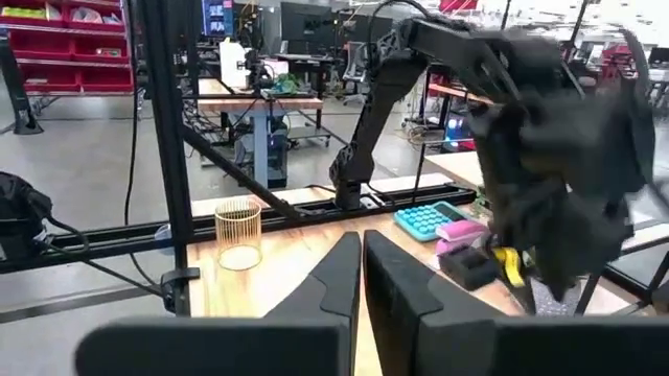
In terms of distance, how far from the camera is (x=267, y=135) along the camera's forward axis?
234.8cm

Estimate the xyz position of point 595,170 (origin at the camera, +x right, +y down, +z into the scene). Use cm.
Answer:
(19.5, -1.4, 24.8)

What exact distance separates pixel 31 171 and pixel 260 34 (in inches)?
94.47

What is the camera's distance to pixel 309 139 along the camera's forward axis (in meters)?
3.966

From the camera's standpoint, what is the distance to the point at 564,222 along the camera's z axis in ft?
0.954

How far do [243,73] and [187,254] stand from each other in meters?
1.906

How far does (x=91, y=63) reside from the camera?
4.137 metres

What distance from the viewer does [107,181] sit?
280.6cm

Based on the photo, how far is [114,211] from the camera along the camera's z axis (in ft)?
7.839

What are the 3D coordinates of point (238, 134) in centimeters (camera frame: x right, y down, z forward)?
(-70.8, -41.5, 255.1)

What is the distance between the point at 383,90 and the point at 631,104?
1.214ft

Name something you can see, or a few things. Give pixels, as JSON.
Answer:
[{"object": "gold wire cup", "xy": [239, 234]}]

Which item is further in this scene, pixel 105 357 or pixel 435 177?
pixel 435 177

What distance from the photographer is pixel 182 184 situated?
1.975ft

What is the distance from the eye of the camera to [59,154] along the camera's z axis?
3.284m

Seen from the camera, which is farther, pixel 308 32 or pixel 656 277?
pixel 308 32

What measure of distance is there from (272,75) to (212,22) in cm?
141.8

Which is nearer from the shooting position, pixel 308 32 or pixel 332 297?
pixel 332 297
